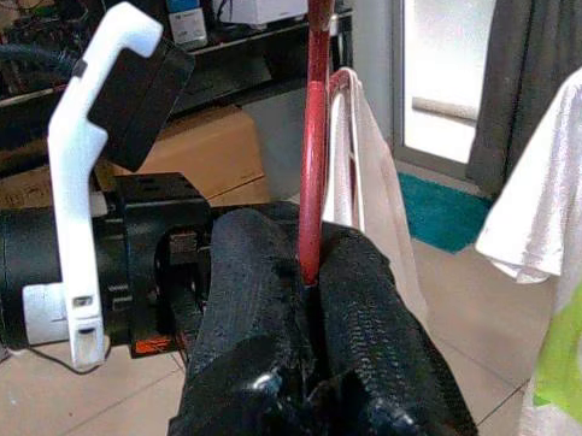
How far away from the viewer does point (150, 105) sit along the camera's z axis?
0.140 metres

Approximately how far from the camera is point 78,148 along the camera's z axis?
0.431 ft

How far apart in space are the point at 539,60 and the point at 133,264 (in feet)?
4.378

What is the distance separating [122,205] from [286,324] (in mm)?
110

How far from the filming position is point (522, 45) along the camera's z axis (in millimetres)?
1260

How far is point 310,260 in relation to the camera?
0.077 meters

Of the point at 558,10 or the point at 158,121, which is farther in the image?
the point at 558,10

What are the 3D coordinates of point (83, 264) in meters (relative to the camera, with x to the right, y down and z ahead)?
(-0.063, 0.014, 0.144)

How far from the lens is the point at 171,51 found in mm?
140

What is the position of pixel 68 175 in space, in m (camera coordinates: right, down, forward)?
(-0.063, -0.012, 0.133)

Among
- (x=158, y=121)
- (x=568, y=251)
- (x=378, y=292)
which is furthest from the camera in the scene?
(x=568, y=251)

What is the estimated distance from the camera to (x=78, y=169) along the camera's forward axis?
0.438ft

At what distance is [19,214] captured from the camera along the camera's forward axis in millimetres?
160

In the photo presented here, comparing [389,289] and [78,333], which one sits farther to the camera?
[78,333]

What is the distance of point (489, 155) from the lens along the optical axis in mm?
1445

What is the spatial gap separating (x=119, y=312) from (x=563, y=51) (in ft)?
4.398

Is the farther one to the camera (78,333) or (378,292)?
(78,333)

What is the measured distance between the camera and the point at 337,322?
0.066m

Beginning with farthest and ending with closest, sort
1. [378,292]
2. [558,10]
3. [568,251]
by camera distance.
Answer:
[558,10]
[568,251]
[378,292]

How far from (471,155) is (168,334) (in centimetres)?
147.5

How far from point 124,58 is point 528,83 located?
1358 millimetres

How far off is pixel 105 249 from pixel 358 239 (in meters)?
0.100

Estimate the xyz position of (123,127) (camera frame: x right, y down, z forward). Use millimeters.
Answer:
(-49, -27, 138)
